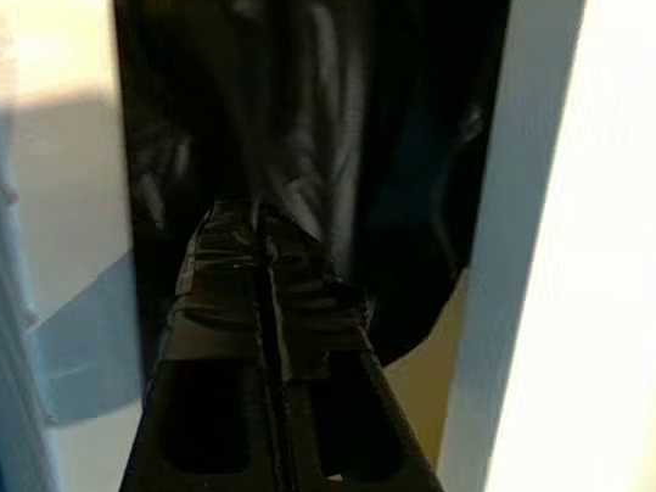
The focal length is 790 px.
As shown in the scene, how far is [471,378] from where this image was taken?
0.613 feet

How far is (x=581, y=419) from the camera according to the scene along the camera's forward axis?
199 millimetres

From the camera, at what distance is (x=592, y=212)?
0.165 meters

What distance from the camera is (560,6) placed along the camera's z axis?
143mm

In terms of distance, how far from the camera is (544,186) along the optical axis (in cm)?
15.6

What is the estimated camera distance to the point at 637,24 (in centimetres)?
14.8

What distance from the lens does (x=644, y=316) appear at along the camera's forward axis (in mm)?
192
